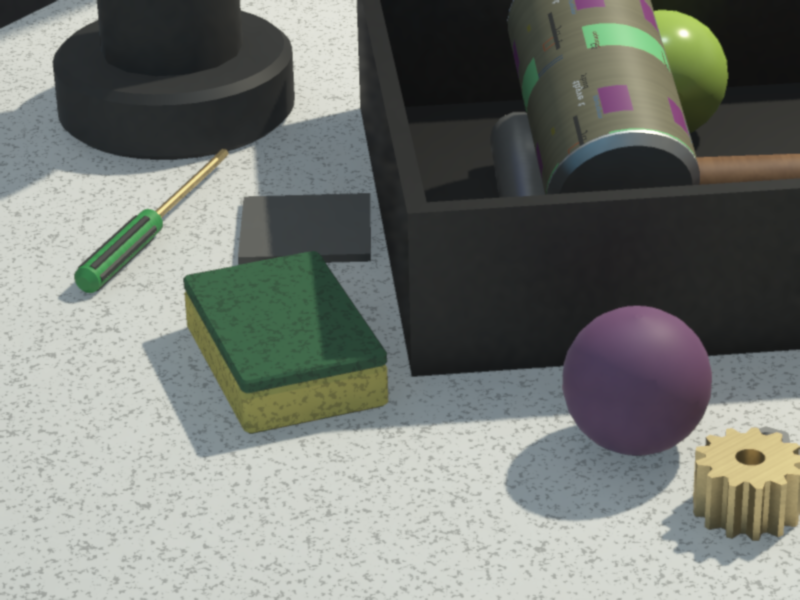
Q: Not the pixel distance, the real one: how far is the ball located at (637, 381) from the tile located at (306, 227) (inches)? Return JSON.
A: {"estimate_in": 9.5}
Q: How far apart are the point at (427, 137) and the point at (716, 111) in real space, point to point (inches)? Return JSON.
A: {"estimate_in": 5.7}
Q: Find how much deeper the point at (427, 137) is than the gear located at (747, 483) in this image. [inches] Return JSON.
A: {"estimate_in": 11.7}
Q: Check whether the distance from the camera to the ball located at (637, 381) exceeds 23 inches. Return JSON.
A: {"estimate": true}
